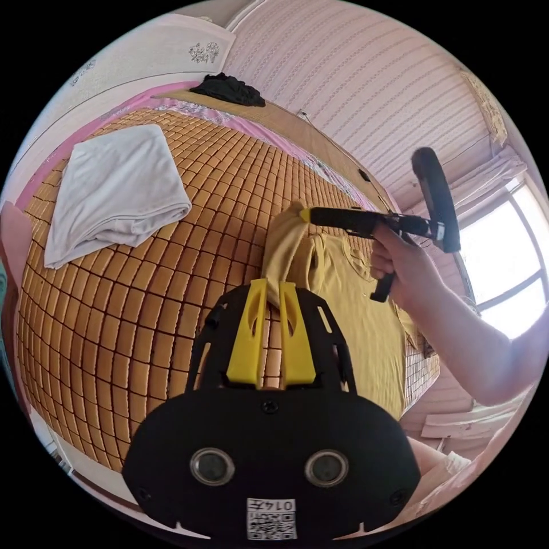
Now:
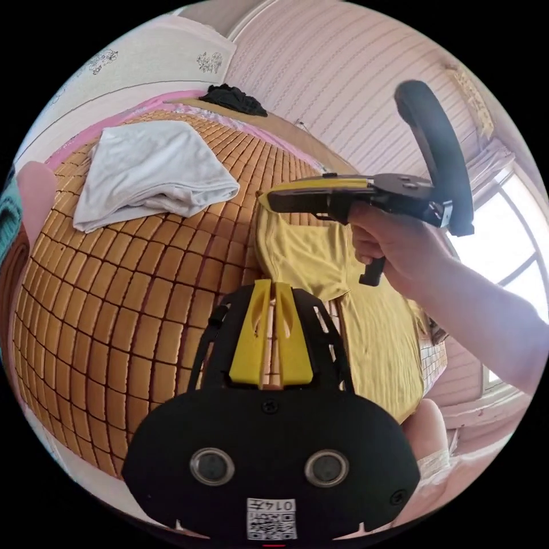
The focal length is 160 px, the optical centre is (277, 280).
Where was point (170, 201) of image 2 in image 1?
[116, 234]
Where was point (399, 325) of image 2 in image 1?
[381, 347]
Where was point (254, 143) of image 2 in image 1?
[235, 140]
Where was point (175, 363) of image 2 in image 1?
[124, 390]
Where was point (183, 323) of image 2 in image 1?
[128, 358]
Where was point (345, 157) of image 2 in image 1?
[349, 150]
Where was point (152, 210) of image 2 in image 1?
[105, 243]
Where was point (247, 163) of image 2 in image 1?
[217, 167]
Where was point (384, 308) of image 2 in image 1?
[364, 331]
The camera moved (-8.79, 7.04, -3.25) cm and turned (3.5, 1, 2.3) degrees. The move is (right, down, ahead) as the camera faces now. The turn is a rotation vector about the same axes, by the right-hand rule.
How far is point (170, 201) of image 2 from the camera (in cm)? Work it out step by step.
Match in image 1: (116, 234)
Lens distortion: too large to triangulate
Depth ~ 19.4 cm
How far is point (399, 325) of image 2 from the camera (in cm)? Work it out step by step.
Match in image 1: (381, 347)
Lens distortion: too large to triangulate
Depth ~ 44.8 cm
